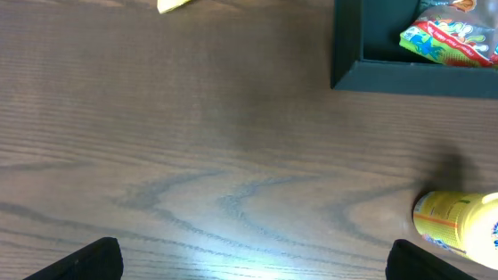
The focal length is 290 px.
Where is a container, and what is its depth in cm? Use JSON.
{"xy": [477, 226], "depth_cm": 21.3}
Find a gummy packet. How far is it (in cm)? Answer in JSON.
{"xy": [464, 32], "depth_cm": 26.8}
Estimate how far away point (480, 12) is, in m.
0.27
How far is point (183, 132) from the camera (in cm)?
31.4
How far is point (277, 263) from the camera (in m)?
0.30
